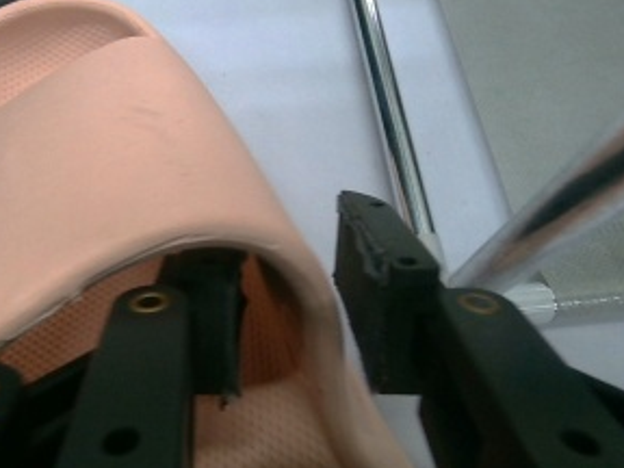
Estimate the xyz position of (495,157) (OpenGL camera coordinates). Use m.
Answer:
(0.059, 0.025, -0.160)

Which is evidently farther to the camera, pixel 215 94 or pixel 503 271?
pixel 215 94

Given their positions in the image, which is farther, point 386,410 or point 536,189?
point 536,189

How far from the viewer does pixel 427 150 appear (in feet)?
0.529

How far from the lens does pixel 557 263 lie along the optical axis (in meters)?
0.144

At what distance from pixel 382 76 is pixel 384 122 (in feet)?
0.064

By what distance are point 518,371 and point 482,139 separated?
0.116 meters

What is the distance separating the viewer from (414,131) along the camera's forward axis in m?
0.164

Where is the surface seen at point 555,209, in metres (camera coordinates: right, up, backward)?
(0.036, 0.004, -0.074)

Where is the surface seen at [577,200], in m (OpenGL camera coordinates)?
(0.037, 0.005, -0.070)

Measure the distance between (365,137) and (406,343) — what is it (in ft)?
0.312

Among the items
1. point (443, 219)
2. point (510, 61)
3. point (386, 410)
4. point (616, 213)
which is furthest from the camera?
point (510, 61)

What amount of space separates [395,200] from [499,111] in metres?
0.050

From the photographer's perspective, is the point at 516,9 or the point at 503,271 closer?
the point at 503,271

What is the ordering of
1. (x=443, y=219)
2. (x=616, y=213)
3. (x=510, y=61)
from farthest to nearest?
(x=510, y=61) → (x=443, y=219) → (x=616, y=213)

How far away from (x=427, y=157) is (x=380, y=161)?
1.6 centimetres

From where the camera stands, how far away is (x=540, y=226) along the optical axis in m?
0.079

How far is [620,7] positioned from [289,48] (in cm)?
12.4

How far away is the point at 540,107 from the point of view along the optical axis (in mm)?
169

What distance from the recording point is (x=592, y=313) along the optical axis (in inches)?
5.60

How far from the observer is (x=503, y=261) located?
0.265 ft

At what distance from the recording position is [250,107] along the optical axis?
0.165 m

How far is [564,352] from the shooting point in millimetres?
138
